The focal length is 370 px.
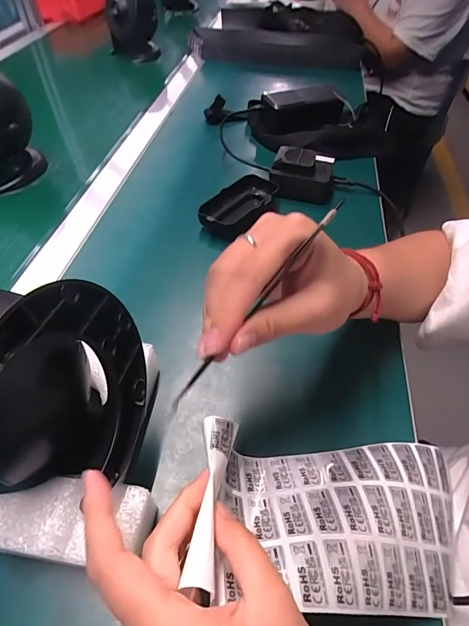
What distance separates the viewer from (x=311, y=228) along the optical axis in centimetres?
19.7

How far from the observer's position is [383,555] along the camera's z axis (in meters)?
0.218

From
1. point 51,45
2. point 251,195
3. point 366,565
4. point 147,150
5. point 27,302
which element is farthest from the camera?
point 51,45

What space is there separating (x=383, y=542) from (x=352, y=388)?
0.167 meters

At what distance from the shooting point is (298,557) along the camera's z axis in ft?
0.667

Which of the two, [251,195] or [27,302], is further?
[251,195]

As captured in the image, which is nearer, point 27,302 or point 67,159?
point 27,302

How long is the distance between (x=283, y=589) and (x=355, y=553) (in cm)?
6.3

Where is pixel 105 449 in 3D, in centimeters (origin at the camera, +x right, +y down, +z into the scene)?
(-8.2, 8.7, 23.7)

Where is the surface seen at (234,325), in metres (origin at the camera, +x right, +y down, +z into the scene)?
(0.000, 0.006, 0.181)

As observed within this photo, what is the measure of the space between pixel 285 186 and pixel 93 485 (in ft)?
1.346

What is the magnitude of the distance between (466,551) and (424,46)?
123.7 centimetres

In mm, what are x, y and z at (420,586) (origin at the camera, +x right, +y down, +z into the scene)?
(110, 161, 220)

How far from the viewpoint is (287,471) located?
0.265 meters

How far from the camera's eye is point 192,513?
0.194 m

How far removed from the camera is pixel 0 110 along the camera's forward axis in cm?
45.3

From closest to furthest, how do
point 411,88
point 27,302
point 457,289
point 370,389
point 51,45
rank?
point 27,302
point 457,289
point 370,389
point 51,45
point 411,88

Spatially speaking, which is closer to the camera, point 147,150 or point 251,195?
point 251,195

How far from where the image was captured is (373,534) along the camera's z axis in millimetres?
222

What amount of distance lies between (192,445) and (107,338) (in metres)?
0.115

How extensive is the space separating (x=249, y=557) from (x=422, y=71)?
134.1 cm

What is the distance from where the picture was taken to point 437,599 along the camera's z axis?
0.735 ft

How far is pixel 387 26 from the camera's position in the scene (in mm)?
1206
